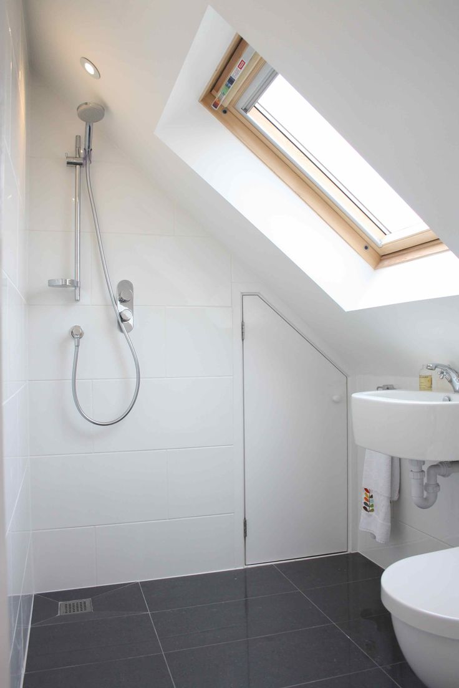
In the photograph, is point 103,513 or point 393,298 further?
point 103,513

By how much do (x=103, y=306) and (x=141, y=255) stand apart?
1.01 feet

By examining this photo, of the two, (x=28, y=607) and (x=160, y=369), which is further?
(x=160, y=369)

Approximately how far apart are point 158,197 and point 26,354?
37.8 inches

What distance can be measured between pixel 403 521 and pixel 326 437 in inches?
22.4

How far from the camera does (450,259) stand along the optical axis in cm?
186

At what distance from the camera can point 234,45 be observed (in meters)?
1.80

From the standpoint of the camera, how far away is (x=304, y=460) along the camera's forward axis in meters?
2.82

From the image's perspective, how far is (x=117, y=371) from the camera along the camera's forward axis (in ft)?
8.39

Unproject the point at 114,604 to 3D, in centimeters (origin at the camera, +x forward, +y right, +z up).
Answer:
(233, -49, -111)

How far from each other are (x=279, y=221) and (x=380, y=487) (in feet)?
4.08

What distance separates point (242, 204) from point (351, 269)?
0.54 metres

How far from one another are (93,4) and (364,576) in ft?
8.38

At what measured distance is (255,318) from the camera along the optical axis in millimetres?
2754

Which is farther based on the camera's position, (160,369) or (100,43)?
(160,369)

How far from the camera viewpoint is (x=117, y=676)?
6.00 ft

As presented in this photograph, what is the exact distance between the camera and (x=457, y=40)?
3.34 feet

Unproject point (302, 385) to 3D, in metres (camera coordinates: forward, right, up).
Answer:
(2.83, 0.38, -0.21)

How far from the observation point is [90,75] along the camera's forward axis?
2.14 metres

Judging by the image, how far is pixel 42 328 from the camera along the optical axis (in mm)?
2463

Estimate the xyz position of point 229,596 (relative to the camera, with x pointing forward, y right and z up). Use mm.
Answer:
(2402, 1, -1107)
